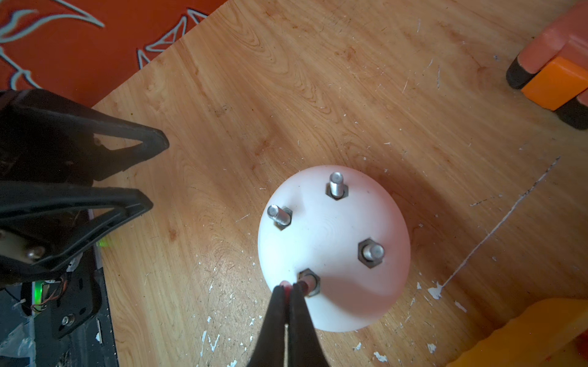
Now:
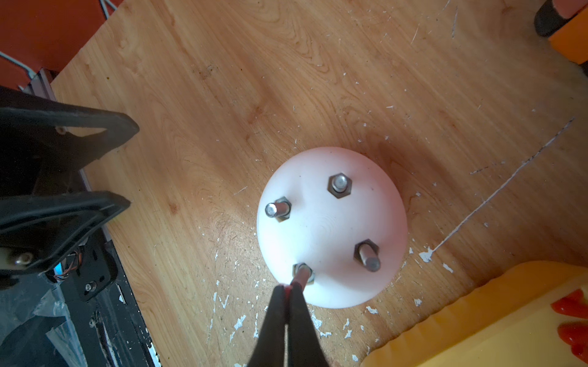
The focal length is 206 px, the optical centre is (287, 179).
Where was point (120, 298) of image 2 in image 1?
[97, 337]
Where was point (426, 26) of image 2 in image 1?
[414, 79]
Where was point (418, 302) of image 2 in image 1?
[432, 348]
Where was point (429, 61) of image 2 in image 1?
[419, 106]
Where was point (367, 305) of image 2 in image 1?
[375, 350]
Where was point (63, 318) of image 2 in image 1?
[27, 360]
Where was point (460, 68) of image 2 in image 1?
[447, 112]
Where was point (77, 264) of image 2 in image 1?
[59, 293]
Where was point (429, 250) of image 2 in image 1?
[438, 286]
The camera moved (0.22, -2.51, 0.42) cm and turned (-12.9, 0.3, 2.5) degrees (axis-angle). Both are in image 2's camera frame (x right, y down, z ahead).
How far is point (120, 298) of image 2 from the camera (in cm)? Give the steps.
Same point in image 1: (97, 337)
Lens distortion: small, but non-square pixels can throw off triangulation
Estimated depth ≈ 30.2 cm
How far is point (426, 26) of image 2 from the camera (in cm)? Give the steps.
Same point in image 1: (414, 79)
Lens distortion: small, but non-square pixels can throw off triangulation
Estimated depth ≈ 22.9 cm
